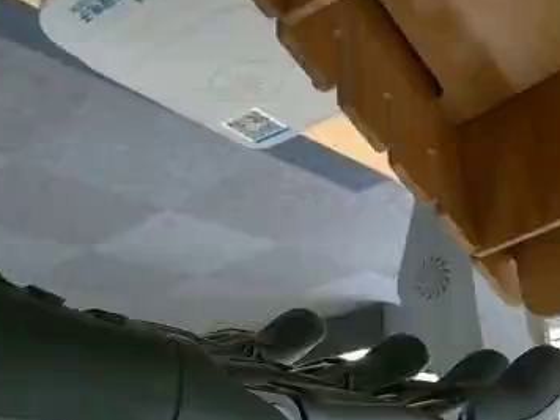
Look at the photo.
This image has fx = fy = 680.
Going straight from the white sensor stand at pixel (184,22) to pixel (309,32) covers 87 mm.
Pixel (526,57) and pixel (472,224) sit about 59 mm from each other.
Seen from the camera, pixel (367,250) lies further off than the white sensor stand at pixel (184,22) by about 2467 mm.
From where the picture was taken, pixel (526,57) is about 217 mm away.
